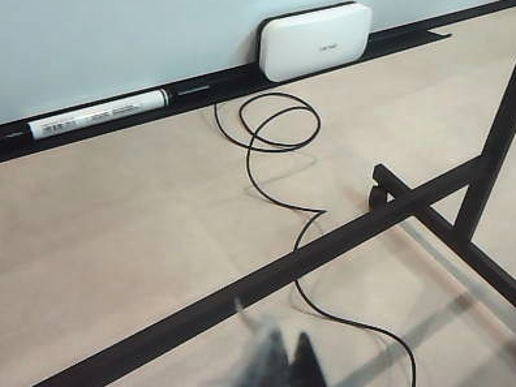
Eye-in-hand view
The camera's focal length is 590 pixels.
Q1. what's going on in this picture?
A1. a marker and a white eraser-like block sit on the ledge of a whiteboard with a dark rolling frame, and a thin black cable dangles down below it.

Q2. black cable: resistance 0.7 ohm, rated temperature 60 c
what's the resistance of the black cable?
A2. 0.7 ohm

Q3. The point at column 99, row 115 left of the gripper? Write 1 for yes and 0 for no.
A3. 1

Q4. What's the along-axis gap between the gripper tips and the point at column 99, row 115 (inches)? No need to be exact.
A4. 14 in

